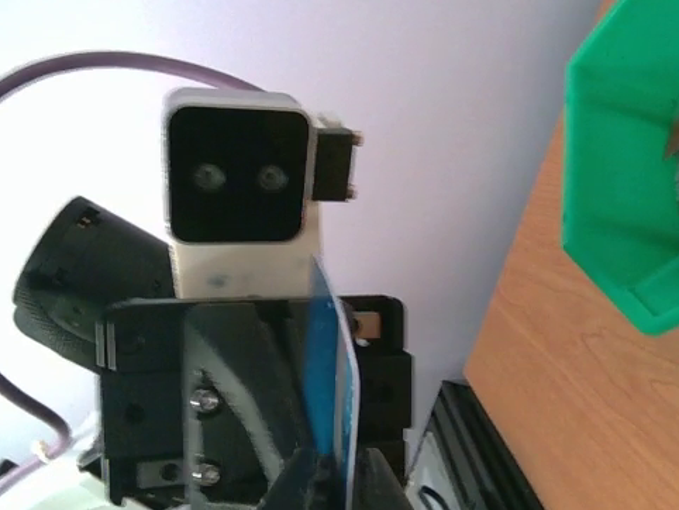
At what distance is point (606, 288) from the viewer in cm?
29.3

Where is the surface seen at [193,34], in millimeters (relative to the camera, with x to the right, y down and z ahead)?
(-153, -230, 585)

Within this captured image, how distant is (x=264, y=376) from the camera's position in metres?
0.13

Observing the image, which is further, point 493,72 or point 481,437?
point 493,72

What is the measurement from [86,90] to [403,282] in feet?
1.33

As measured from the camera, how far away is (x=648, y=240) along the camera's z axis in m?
0.30

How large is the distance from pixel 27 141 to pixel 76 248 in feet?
1.41

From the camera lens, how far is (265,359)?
133mm

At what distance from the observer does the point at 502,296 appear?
22.51 inches

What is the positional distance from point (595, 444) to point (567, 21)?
0.46 m

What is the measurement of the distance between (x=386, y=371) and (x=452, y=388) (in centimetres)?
50.7

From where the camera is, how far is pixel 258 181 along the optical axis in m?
0.16

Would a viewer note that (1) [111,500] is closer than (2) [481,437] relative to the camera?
Yes

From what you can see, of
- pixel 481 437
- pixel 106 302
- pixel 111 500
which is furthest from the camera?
pixel 481 437

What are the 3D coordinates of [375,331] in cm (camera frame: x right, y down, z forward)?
(1.3, 2.7, 19.4)

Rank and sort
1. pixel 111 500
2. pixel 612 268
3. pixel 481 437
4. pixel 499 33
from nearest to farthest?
1. pixel 111 500
2. pixel 612 268
3. pixel 481 437
4. pixel 499 33

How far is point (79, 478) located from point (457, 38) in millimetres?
550

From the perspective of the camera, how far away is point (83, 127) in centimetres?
57.5

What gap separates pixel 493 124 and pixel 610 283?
1.249 ft

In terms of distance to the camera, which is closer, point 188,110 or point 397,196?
point 188,110

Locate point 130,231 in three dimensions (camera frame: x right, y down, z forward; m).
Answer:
(-0.091, -0.010, 0.238)

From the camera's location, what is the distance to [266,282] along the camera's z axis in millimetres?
175

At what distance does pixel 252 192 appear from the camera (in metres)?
0.16
